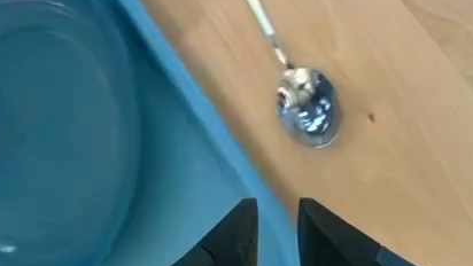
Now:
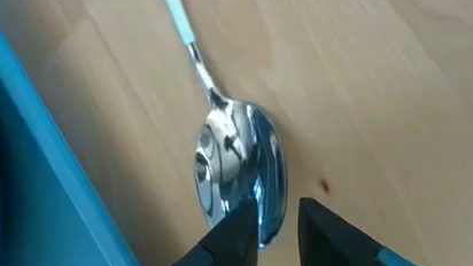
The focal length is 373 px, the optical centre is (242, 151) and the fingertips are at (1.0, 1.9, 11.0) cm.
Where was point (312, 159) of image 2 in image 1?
[364, 103]
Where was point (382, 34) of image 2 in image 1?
[406, 30]
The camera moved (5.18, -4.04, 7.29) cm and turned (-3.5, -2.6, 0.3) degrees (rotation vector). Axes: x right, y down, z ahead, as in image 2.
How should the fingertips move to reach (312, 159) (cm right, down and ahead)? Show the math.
Same point in image 1: (364, 103)
Lens distortion: small
With the camera's turn undone = (364, 103) rotated by (3.5, 2.6, -0.3) degrees = (384, 78)
Parallax in y = 78 - 159 = -81 px
Pixels from centre = 78 - 151 = -73 px
Depth = (focal length * move down - pixels from centre * move ahead) / parallax = (373 * (-4.04) - (-73) * 7.29) / (-81) = (-1506.92 - (-532.17)) / (-81) = -974.75 / (-81) = 12.0 cm
Right of the camera = (x - centre x) * depth / focal length = (312 - 242) * 12.0 / 373 = 2.3 cm
Down from the camera = (y - centre y) * depth / focal length = (159 - 151) * 12.0 / 373 = 0.3 cm
Offset = (right, down, depth) - fingertips = (2.3, 0.3, 12.0) - (1.0, 1.9, 11.0) = (1.3, -1.6, 1.0) cm
Between the fingers? no
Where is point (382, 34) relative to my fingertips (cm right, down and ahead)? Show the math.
Same point in image 1: (406, 30)
Lens distortion: small
With the camera's turn undone = (406, 30) rotated by (3.5, 2.6, -0.3) degrees = (430, 0)
Parallax in x = 430 - 382 = 48 px
Pixels from centre = 430 - 242 = 188 px
Depth = (focal length * move right - pixels from centre * move ahead) / parallax = (373 * 5.18 - 188 * 7.29) / 48 = (1932.14 - 1370.52) / 48 = 561.62 / 48 = 11.7 cm
Right of the camera = (x - centre x) * depth / focal length = (382 - 242) * 11.7 / 373 = 4.4 cm
Down from the camera = (y - centre y) * depth / focal length = (34 - 151) * 11.7 / 373 = -3.7 cm
Offset = (right, down, depth) - fingertips = (4.4, -3.7, 11.7) - (1.0, 1.9, 11.0) = (3.4, -5.6, 0.7) cm
Between the fingers? no
